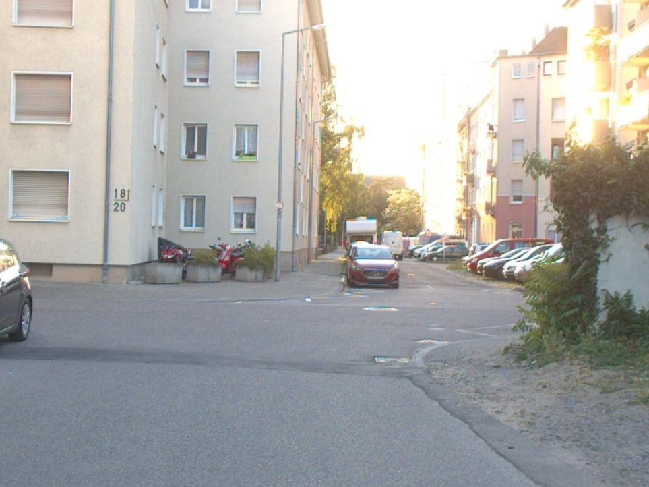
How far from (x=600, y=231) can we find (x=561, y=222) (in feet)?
1.67

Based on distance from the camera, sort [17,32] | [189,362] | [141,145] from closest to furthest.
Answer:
[189,362] → [17,32] → [141,145]

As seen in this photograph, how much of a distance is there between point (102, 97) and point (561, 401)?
2342cm

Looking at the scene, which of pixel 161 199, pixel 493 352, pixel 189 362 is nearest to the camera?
pixel 189 362

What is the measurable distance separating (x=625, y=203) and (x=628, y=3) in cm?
3935

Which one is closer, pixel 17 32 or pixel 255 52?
pixel 17 32

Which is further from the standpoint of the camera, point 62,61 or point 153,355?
point 62,61

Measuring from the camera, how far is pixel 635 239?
14.7 metres

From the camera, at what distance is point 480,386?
500 inches

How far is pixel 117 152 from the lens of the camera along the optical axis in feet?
105

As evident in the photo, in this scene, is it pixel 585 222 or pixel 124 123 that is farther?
pixel 124 123

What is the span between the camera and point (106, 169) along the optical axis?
32.0 metres

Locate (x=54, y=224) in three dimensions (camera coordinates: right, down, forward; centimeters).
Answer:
(-800, -52, 3191)

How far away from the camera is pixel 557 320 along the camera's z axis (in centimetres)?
1410

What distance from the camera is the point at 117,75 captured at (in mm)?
31956

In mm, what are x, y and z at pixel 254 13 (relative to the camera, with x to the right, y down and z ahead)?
(-3185, -9894, 48974)

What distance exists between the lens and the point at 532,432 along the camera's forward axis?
965cm

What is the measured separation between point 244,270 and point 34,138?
877 cm

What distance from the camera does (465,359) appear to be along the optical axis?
15132 mm

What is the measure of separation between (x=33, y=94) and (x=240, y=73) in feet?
58.2

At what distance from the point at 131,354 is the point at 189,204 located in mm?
35036

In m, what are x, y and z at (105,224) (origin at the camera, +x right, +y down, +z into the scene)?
(-6.50, -0.52, 31.98)

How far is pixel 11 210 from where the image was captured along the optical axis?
31835 millimetres
